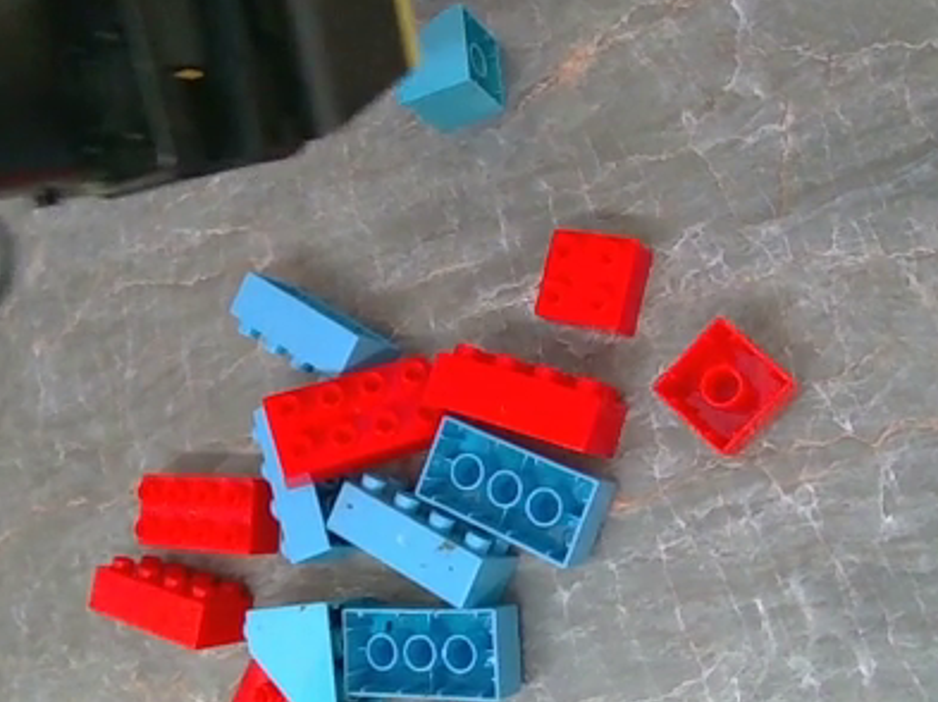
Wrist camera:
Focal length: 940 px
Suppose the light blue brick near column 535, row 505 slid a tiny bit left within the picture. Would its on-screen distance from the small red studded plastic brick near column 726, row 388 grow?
Yes.

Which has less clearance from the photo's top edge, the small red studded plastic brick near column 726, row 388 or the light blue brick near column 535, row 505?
The small red studded plastic brick.

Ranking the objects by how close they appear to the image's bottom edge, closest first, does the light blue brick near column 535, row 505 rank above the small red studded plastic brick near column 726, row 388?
Yes.

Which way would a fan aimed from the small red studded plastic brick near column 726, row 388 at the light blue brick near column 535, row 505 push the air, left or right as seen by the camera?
Left.

